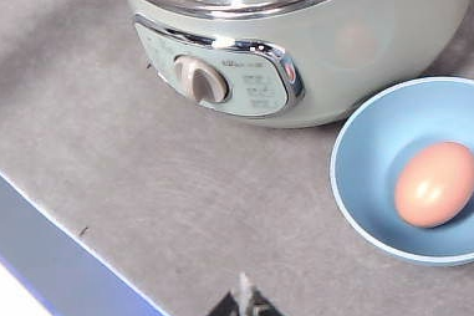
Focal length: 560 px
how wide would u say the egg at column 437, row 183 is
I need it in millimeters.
57

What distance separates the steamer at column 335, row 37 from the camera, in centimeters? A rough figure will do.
33

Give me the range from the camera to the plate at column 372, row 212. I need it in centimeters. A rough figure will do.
36

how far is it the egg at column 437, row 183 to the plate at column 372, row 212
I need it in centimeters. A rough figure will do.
4

